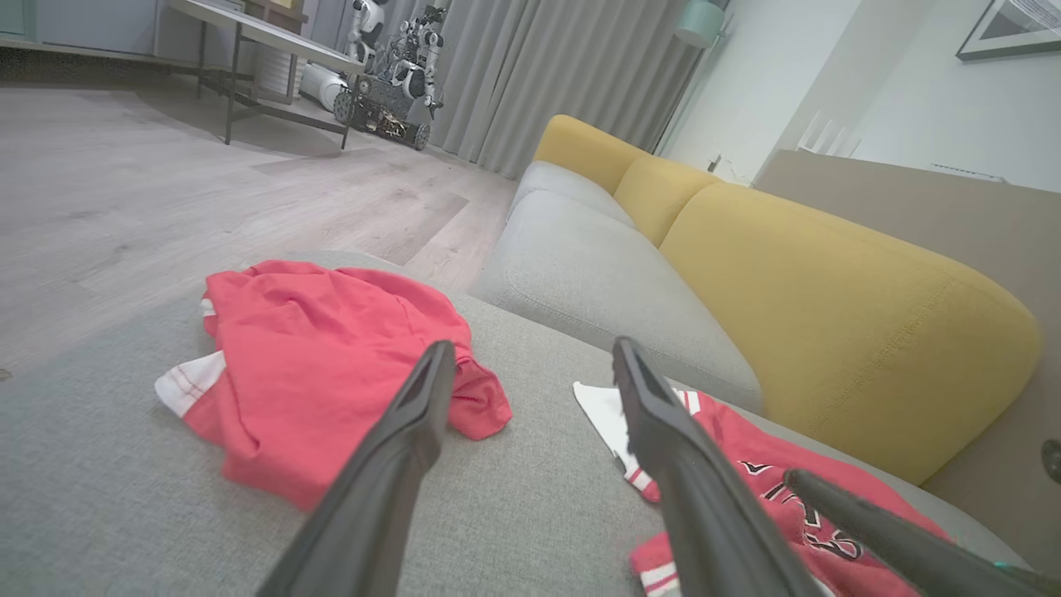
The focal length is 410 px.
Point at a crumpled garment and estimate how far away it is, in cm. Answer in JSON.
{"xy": [323, 373], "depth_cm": 23.2}
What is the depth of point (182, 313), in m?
0.29
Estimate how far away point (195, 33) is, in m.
1.84
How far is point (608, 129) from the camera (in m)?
3.47
